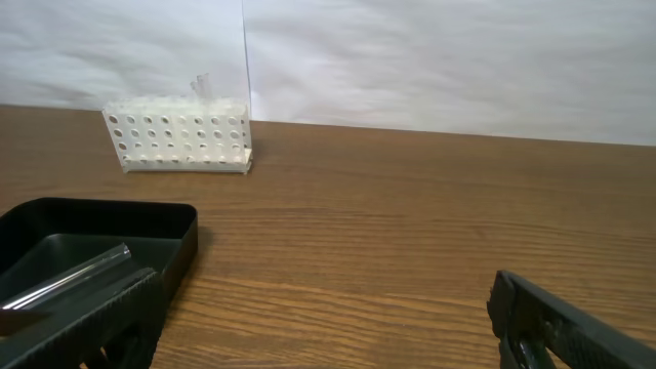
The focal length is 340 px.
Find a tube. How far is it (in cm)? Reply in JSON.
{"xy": [67, 277], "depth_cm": 30.6}
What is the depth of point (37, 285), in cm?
29.5
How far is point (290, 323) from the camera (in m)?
0.281
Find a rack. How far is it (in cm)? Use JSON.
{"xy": [180, 137], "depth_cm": 45.7}
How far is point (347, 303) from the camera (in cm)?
29.8
